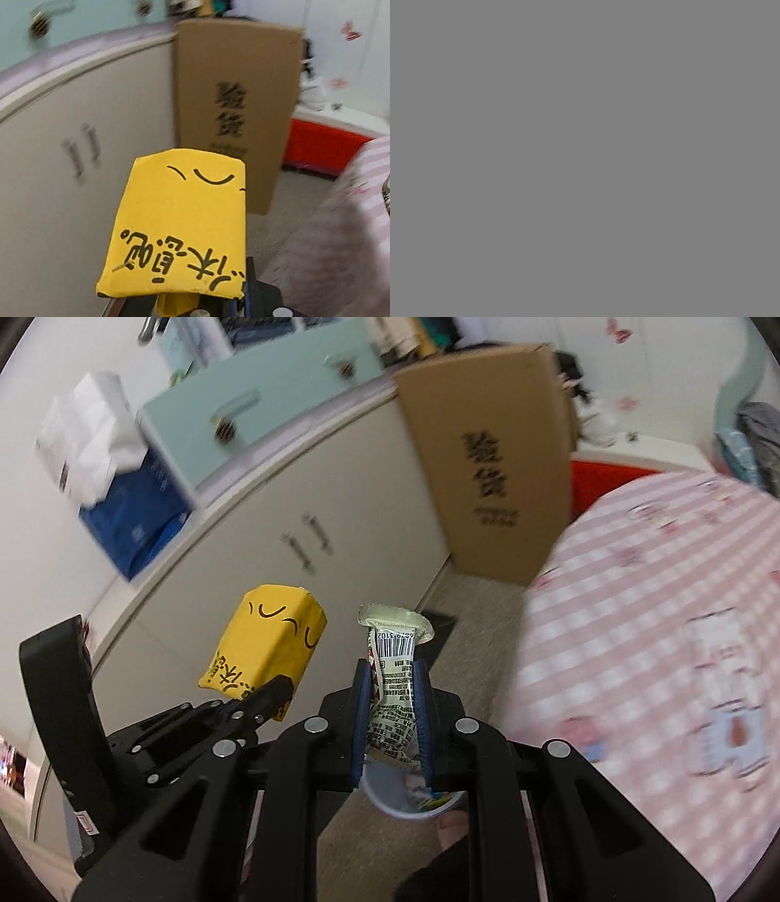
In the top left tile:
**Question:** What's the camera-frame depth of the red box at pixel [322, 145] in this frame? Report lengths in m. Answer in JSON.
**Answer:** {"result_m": 1.194}

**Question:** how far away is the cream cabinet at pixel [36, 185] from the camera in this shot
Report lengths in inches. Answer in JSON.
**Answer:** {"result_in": 16.7}

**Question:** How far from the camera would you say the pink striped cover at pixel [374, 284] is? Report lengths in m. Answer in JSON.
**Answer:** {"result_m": 0.138}

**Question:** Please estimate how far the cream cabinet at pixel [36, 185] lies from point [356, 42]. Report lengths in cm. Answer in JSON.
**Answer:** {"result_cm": 159.4}

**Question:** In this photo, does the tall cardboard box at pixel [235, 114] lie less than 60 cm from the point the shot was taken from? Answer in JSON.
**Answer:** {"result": false}

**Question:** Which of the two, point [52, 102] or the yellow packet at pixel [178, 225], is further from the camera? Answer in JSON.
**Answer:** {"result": "point [52, 102]"}

